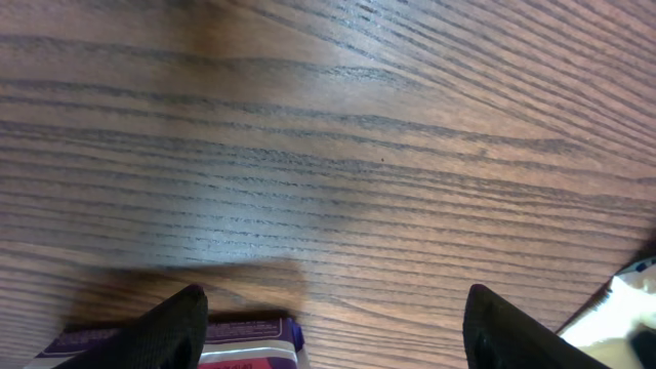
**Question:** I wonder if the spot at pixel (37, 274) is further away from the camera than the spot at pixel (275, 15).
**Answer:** yes

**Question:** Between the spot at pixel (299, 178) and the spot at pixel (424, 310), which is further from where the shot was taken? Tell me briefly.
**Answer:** I'd go with the spot at pixel (424, 310).

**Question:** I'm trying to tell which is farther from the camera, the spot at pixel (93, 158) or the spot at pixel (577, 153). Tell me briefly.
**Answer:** It's the spot at pixel (577, 153).

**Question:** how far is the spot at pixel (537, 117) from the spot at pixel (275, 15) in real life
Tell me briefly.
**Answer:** approx 12.6 cm

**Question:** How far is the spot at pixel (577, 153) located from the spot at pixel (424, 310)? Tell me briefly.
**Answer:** It's about 11.8 cm.

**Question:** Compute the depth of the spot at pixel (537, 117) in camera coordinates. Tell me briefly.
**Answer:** Estimated at 15.5 cm.

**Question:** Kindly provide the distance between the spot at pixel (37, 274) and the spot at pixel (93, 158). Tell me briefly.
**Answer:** Roughly 6.7 cm.

